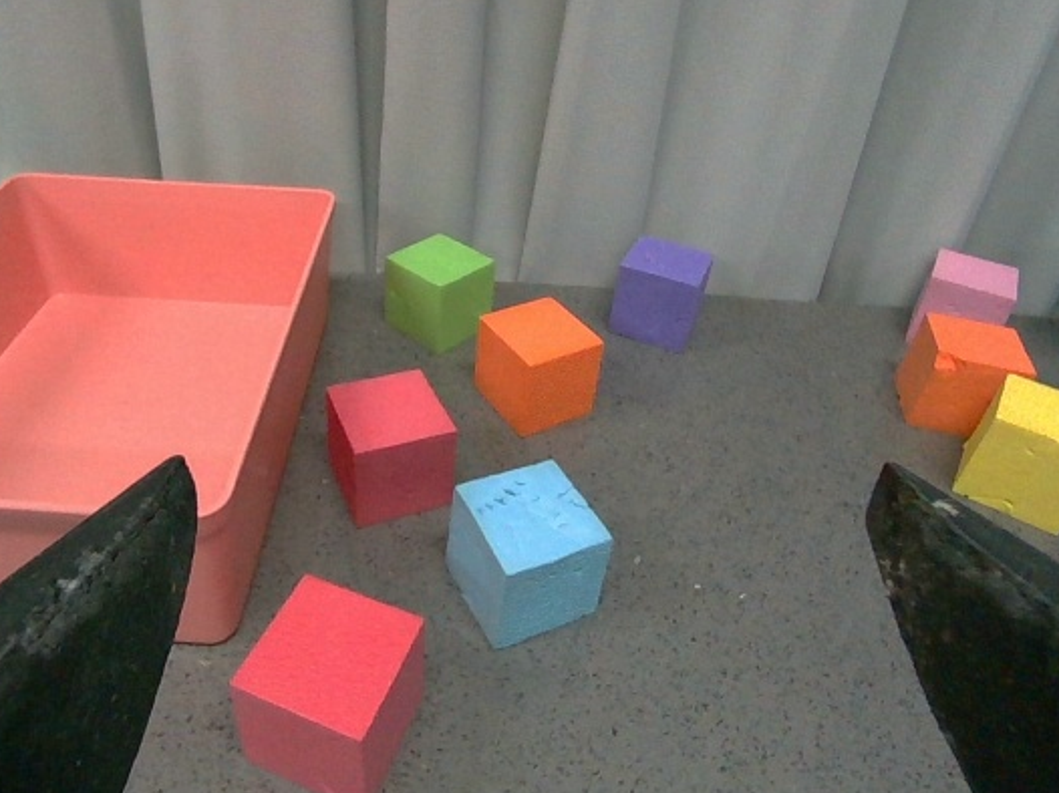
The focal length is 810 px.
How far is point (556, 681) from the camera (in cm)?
38.8
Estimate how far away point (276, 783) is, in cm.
33.9
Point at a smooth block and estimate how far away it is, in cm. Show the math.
Position in the image: (325, 691)
Edge pixels: (286, 777), (370, 598)
Size in the image = sqrt((370 - 286)**2 + (777 - 598)**2) = 198 px
Real size ~ 8.0 cm
Depth = focal length * real size / size in the image = 810 * 8.0 / 198 = 32.7 cm
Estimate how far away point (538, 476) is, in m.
0.42
